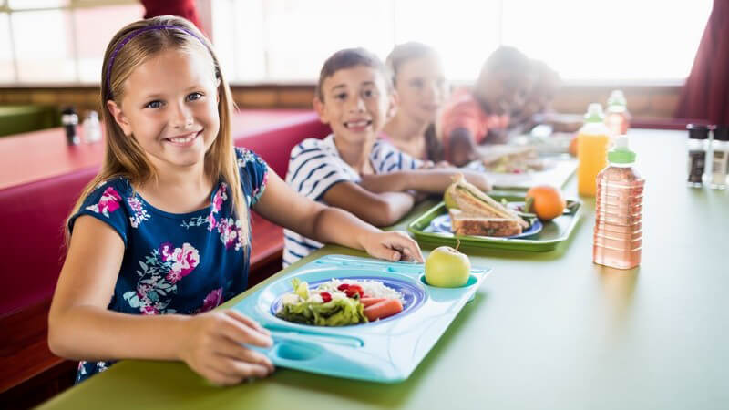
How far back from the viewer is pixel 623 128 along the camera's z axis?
91.4 inches

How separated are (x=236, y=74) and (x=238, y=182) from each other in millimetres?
3791

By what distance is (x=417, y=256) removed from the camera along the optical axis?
1.12 meters

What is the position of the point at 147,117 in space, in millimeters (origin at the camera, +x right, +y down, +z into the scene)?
(-353, -141, 1043)

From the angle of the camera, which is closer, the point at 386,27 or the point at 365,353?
the point at 365,353

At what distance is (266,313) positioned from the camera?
0.85 m

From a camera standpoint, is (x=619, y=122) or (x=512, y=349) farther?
(x=619, y=122)

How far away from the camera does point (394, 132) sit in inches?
99.2

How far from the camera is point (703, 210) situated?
1.49 meters

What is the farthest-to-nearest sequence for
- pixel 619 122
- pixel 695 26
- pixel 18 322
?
pixel 695 26, pixel 619 122, pixel 18 322

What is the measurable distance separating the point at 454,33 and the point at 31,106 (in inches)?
137

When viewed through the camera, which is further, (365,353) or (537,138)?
(537,138)

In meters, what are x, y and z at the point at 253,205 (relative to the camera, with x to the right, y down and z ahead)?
(-0.23, 0.00, 1.35)

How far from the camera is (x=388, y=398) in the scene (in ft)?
2.19

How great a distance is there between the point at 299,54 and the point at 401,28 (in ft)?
2.71

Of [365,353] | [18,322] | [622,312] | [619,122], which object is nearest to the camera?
[365,353]

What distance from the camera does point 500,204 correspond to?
1.38m

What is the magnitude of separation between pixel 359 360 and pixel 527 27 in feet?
12.2

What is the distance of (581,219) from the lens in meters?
1.42

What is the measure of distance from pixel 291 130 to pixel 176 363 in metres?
2.74

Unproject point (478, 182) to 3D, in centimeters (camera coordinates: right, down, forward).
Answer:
(29, -6, 165)

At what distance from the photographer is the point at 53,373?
5.12ft

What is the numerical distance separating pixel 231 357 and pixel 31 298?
135 cm
